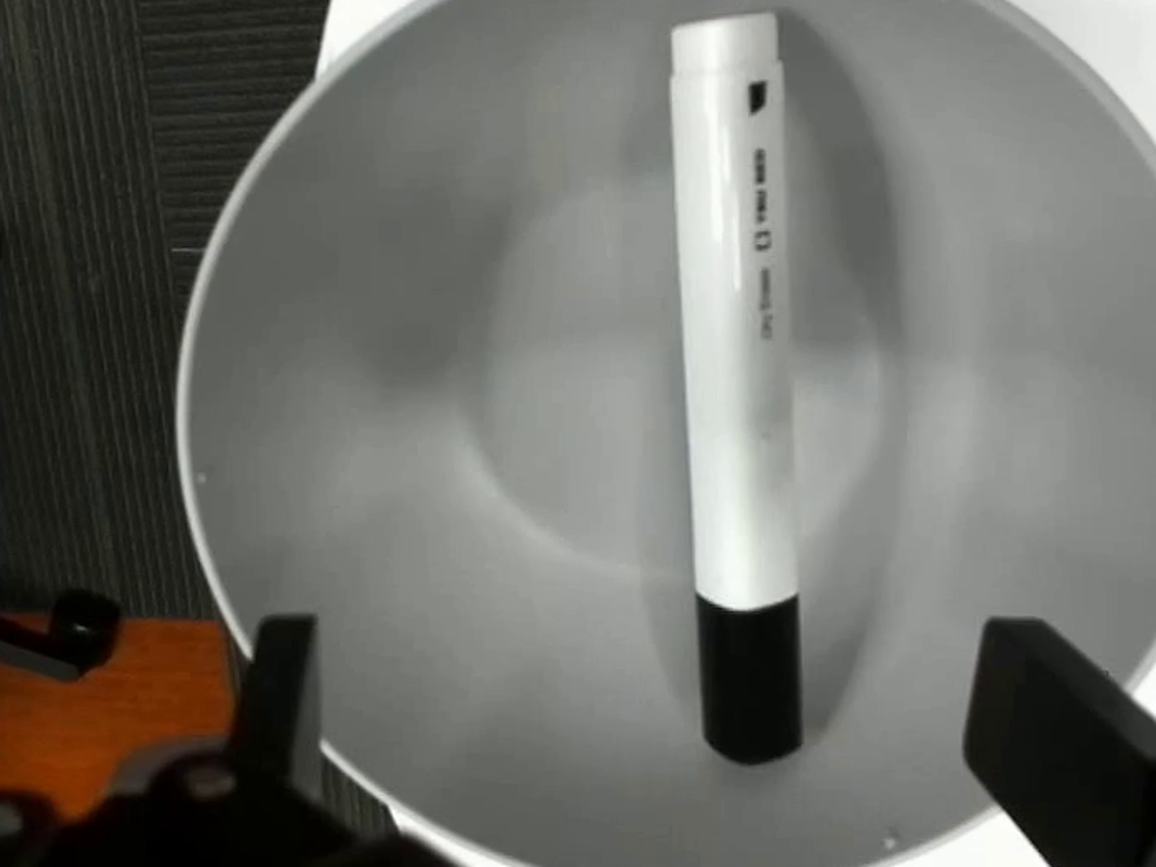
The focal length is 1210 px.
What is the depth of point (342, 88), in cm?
18.2
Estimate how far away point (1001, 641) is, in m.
0.151
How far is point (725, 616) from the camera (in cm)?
24.1
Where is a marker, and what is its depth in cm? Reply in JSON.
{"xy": [730, 78], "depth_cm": 20.0}
